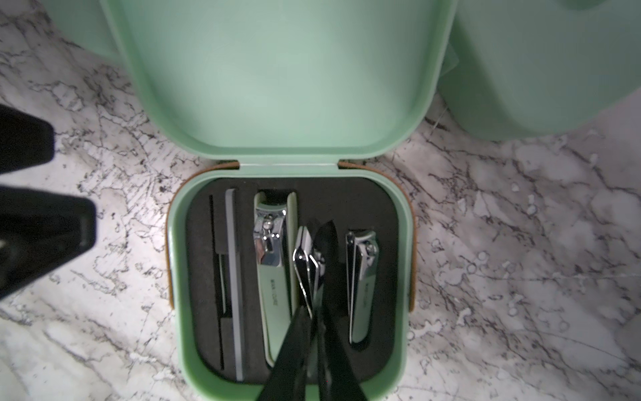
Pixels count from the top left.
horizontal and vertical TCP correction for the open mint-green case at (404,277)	1.6 inches to the right, then 0.5 inches up
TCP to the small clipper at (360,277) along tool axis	0.4 inches
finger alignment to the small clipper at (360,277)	0.8 inches to the right, then 0.5 inches up
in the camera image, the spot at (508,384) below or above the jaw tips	below
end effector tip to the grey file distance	1.7 inches
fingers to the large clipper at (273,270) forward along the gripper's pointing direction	0.6 inches
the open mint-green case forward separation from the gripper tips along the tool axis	0.5 inches
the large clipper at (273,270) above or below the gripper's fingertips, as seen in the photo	above
